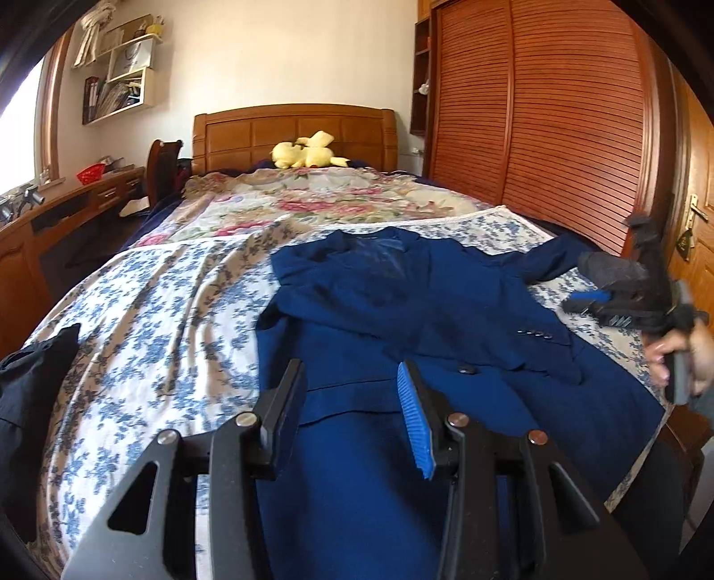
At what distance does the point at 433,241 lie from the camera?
61.0 cm

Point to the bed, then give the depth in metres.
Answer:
(148, 311), 0.368 metres

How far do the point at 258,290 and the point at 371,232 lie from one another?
378 millimetres

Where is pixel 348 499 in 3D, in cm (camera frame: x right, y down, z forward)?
(-0.4, 14.1, 15.2)

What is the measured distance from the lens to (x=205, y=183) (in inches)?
49.72

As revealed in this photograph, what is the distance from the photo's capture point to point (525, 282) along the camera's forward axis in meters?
0.49

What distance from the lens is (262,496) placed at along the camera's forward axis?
0.15 m

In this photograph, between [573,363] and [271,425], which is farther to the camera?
[573,363]

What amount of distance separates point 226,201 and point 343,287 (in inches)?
36.09

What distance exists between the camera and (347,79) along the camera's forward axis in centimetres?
154.0

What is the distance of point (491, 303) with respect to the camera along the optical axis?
16.32 inches

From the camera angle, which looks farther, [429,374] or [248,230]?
[248,230]

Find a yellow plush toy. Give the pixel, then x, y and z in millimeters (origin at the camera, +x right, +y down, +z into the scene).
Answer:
[305,154], at (-305, -876, 1517)

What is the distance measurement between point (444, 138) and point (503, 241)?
3.674ft

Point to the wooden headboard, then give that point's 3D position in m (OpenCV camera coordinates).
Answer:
(249, 133), at (-0.703, -1.088, 1.496)

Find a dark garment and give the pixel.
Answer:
(31, 383)

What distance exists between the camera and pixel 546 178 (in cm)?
82.3

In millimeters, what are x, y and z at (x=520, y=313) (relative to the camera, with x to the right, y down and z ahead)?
(272, 29, 389)

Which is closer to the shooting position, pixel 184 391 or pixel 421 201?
pixel 184 391

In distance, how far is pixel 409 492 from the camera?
0.15 meters

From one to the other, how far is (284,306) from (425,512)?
305mm
